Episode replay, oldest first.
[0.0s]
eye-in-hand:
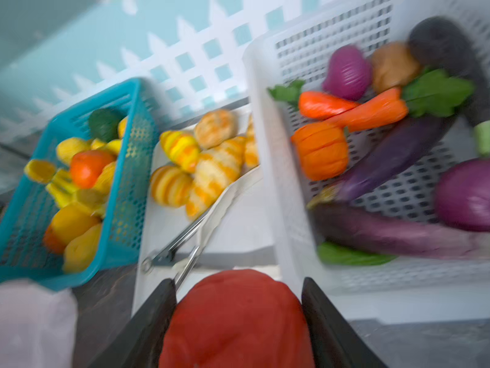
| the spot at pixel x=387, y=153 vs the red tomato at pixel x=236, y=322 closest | red tomato at pixel x=236, y=322 |
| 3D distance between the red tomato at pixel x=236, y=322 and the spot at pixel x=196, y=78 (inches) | 17.5 |
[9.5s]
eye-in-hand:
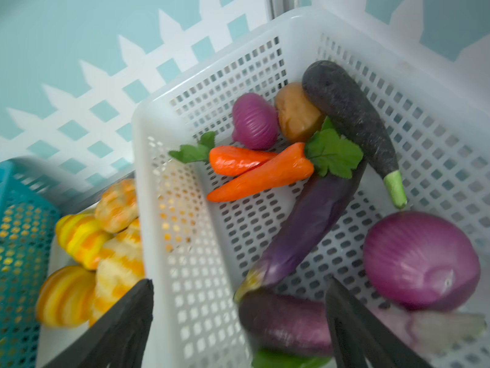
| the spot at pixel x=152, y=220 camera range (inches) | 7.3 |
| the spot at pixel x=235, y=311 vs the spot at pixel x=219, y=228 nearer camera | spot at pixel x=235, y=311 |
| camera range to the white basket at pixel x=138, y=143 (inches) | 9.1 |
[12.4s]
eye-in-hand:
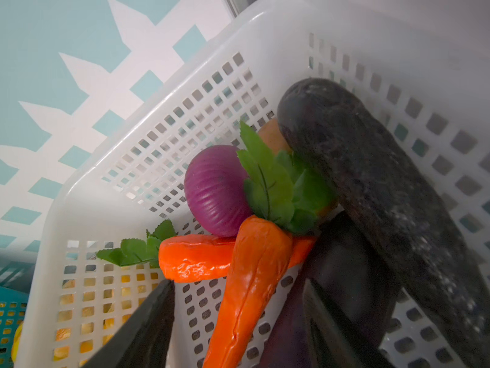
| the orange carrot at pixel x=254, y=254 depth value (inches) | 4.7 |
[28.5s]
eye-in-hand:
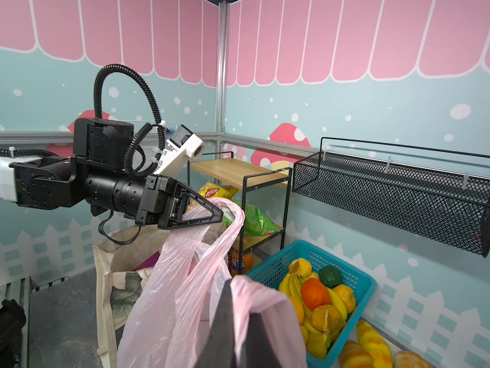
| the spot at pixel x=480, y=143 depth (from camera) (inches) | 17.7 |
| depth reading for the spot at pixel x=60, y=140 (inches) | 23.4 |
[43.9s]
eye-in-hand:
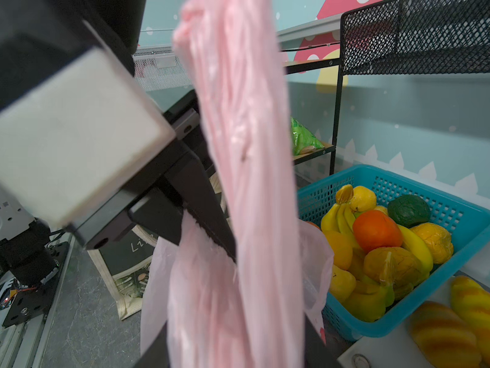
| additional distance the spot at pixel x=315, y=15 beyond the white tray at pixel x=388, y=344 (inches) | 9.4 |
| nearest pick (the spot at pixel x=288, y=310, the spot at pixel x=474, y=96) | spot at pixel x=288, y=310 |
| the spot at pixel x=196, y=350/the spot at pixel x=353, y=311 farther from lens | spot at pixel x=353, y=311 |
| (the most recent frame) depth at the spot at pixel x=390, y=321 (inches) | 9.6 |
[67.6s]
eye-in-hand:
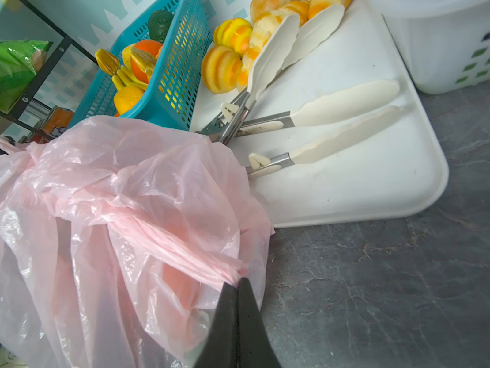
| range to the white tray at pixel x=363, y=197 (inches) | 6.7 |
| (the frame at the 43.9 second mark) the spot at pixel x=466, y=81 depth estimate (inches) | 13.9 |
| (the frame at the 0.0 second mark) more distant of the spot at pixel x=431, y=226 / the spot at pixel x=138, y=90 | spot at pixel x=138, y=90 |
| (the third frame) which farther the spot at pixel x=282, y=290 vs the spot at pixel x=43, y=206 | spot at pixel x=43, y=206 |
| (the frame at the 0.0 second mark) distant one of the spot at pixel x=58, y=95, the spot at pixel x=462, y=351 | spot at pixel x=58, y=95 |
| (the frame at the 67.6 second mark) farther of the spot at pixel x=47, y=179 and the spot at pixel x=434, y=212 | spot at pixel x=434, y=212 |
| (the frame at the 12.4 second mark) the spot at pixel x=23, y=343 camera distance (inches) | 5.1 |
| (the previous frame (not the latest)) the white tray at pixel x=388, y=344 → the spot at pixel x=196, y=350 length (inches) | 14.7 |
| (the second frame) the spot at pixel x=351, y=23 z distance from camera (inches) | 8.2 |
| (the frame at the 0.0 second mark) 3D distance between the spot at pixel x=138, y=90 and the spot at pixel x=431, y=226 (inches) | 18.0 |
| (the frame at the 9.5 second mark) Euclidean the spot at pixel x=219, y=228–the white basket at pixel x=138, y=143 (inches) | 5.4 |
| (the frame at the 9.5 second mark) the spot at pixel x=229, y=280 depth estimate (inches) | 9.2 |
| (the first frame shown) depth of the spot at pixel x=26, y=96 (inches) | 16.3 |
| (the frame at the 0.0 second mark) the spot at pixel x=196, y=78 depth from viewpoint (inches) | 16.6 |
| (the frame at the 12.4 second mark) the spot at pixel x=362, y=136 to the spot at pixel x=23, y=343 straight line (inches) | 9.0 |
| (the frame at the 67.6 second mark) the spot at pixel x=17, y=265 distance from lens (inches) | 4.6 |
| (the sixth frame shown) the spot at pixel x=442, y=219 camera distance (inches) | 5.7 |
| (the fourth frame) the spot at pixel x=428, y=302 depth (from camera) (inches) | 21.8 |
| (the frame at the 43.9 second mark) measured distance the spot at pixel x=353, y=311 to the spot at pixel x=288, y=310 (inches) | 12.8 |
